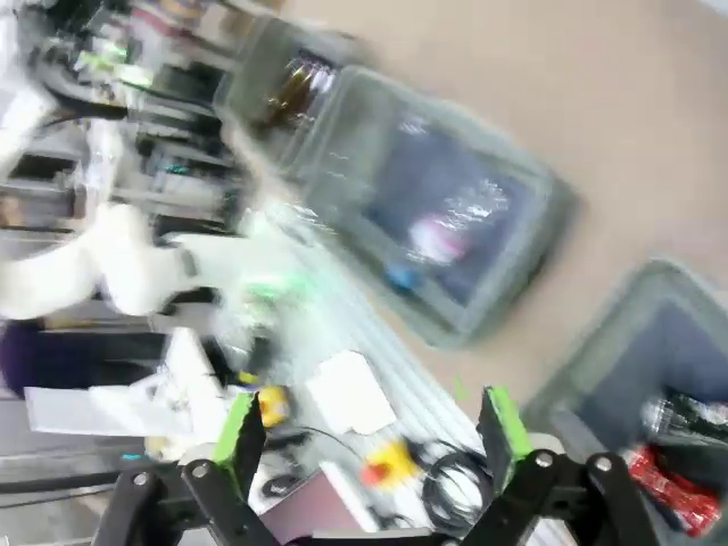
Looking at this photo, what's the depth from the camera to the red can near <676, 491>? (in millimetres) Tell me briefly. Roughly 271 mm.
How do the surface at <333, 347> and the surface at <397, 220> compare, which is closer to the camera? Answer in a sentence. The surface at <397, 220> is the nearer one.
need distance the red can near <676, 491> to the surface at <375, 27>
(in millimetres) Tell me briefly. About 734 mm, straight-line.
